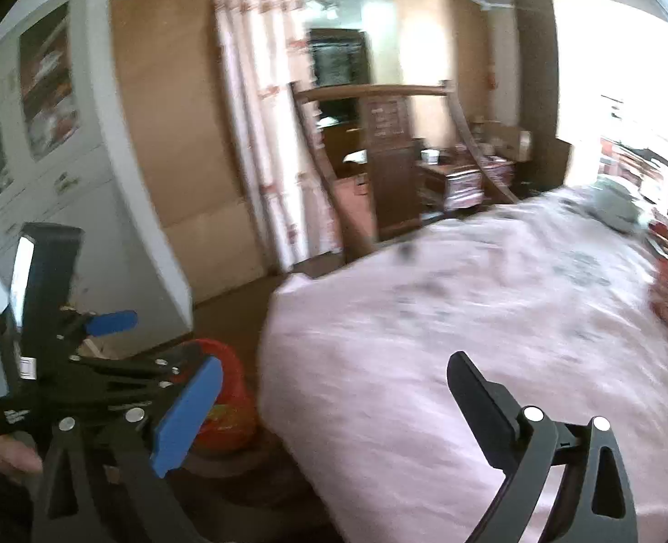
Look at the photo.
[INFO] nearer the camera, point [283, 241] or point [233, 478]: point [233, 478]
[INFO] point [356, 65] camera depth: 3180 millimeters
[INFO] point [392, 211] depth from viewpoint: 851 millimeters
[INFO] point [387, 154] depth (from camera): 757 millimeters
